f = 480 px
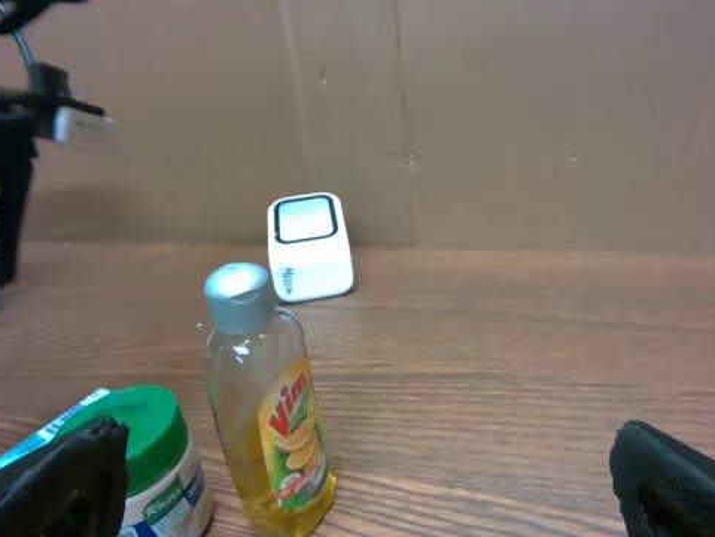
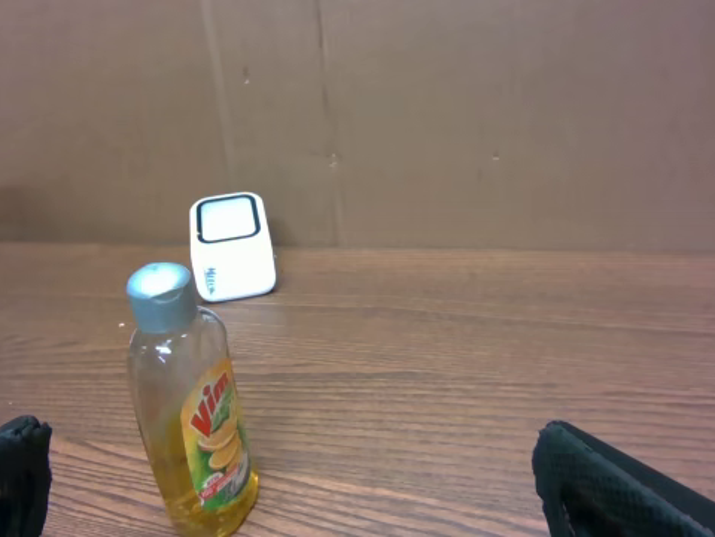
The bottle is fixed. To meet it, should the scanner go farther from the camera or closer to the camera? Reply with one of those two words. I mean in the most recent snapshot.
closer
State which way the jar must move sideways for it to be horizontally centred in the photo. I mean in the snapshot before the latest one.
right
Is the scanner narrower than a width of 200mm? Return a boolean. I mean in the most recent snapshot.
True
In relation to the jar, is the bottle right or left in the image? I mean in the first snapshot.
right
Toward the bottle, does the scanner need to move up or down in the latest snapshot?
down
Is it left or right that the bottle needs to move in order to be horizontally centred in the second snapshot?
right
